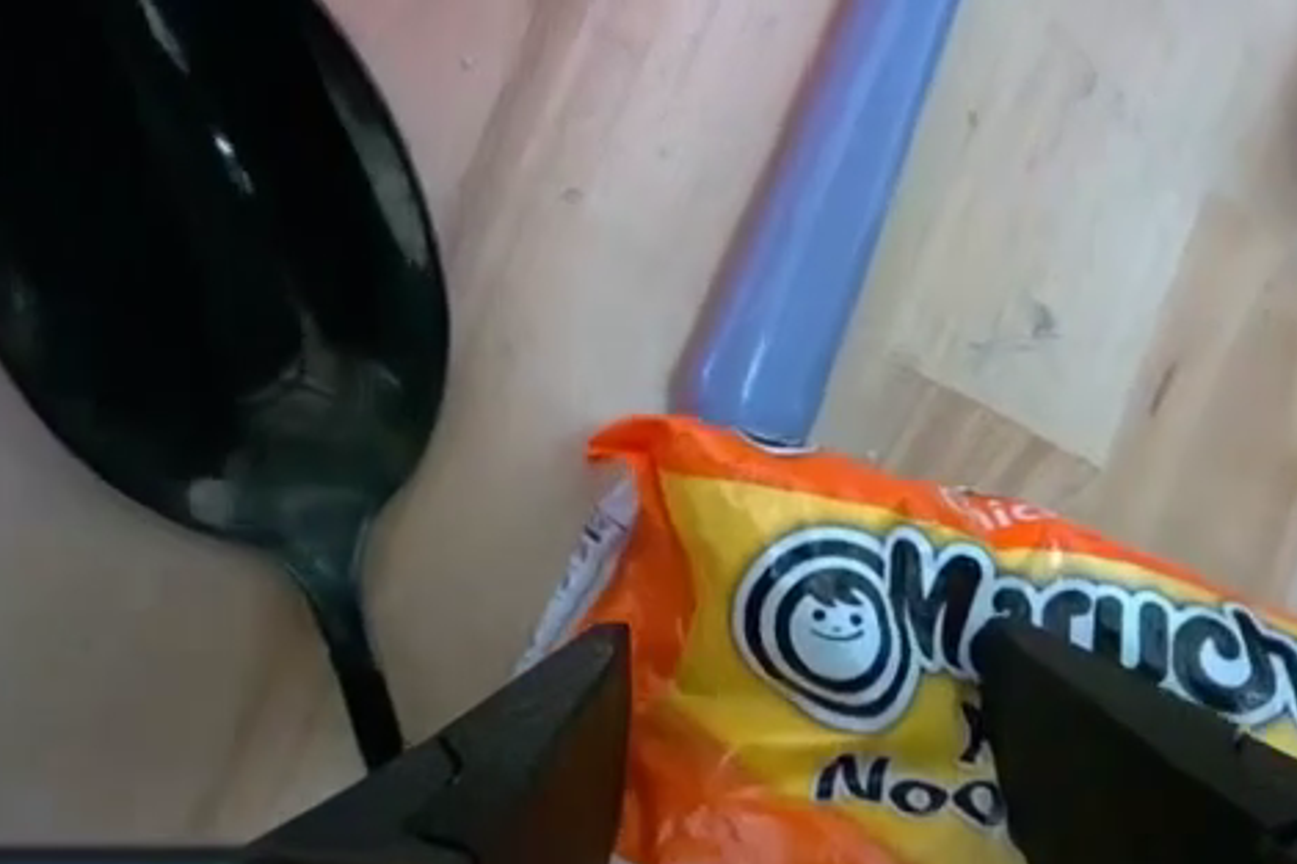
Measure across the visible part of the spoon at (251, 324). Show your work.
True size ≈ 4.5 cm
Edge pixels: (47, 426), (432, 234)
Apparent size = √((432 - 47)² + (426 - 234)²) = 430 px
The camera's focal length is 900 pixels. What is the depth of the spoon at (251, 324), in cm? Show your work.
Distance from the camera = focal length · true size / apparent size = 900 · 4.5 / 430 = 9.4 cm
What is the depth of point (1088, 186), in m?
0.13
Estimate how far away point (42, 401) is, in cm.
9.3
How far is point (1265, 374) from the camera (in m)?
0.14
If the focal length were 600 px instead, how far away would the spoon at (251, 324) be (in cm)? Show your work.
Distance from the camera = focal length · true size / apparent size = 600 · 4.5 / 430 = 6.3 cm
